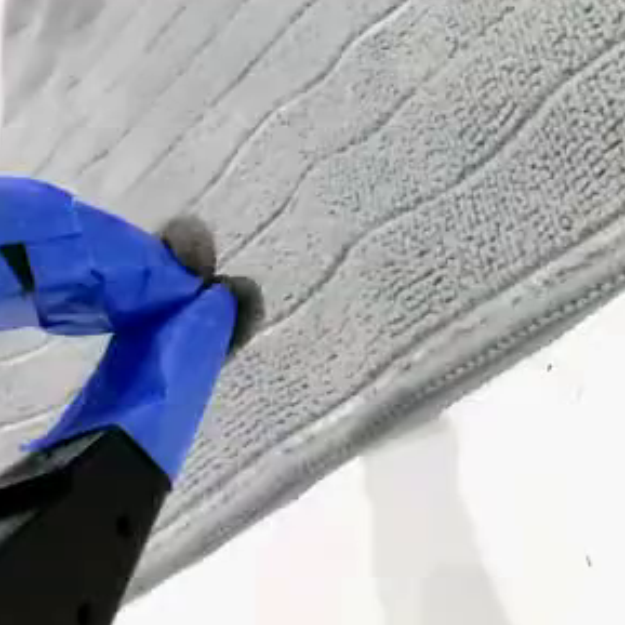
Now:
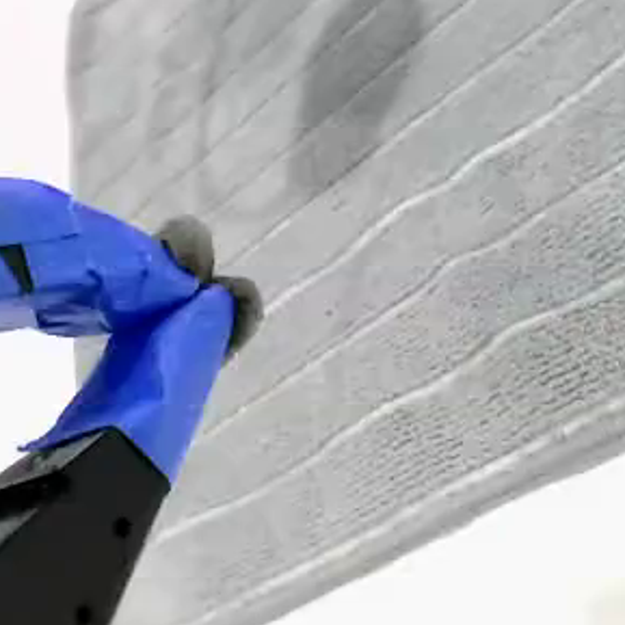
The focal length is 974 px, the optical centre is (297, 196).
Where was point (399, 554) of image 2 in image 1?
[239, 531]
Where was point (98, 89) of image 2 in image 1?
[28, 51]
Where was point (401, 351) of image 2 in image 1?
[260, 282]
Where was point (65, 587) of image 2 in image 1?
on the gripper
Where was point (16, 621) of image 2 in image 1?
on the gripper
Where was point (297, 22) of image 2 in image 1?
out of view
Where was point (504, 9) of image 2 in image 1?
out of view
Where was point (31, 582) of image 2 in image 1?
on the gripper
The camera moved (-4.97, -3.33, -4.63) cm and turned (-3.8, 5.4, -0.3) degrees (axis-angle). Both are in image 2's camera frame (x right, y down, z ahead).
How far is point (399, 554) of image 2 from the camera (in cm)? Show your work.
Same point in image 1: (239, 531)
Lens distortion: small
With the camera's turn undone = (239, 531) rotated by (3.8, -5.4, 0.3) degrees = (147, 463)
Parallax in x = 147 − 399 = -252 px
Pixels from centre = 147 − 297 = -150 px
Depth = (focal length × move right − pixels from centre × move ahead) / parallax = (974 × (-4.97) − (-150) × (-4.63)) / (-252) = (-4840.78 − 694.5) / (-252) = -5535.28 / (-252) = 22.0 cm
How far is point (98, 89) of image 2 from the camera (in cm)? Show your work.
Same point in image 1: (28, 51)
Lens distortion: small
With the camera's turn undone = (28, 51) rotated by (3.8, -5.4, 0.3) degrees = (-77, -23)
Parallax in x = -77 − 98 = -175 px
Pixels from centre = -77 − 297 = -374 px
Depth = (focal length × move right − pixels from centre × move ahead) / parallax = (974 × (-4.97) − (-374) × (-4.63)) / (-175) = (-4840.78 − 1731.62) / (-175) = -6572.4 / (-175) = 37.6 cm
